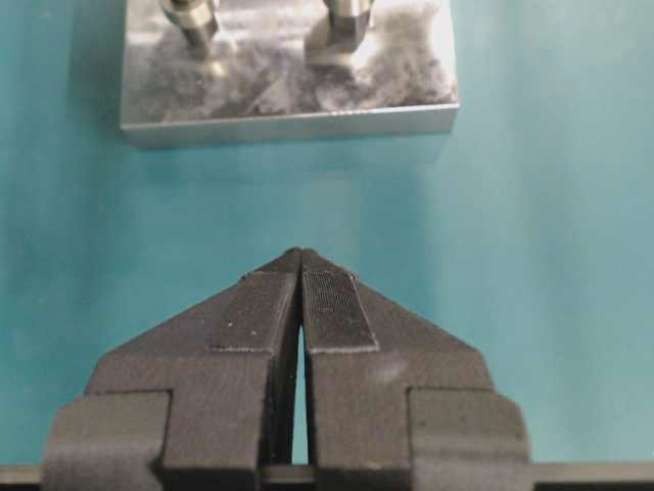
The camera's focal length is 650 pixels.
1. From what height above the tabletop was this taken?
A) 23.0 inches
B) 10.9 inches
B
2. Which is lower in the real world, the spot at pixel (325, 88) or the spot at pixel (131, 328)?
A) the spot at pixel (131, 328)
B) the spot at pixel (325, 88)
A
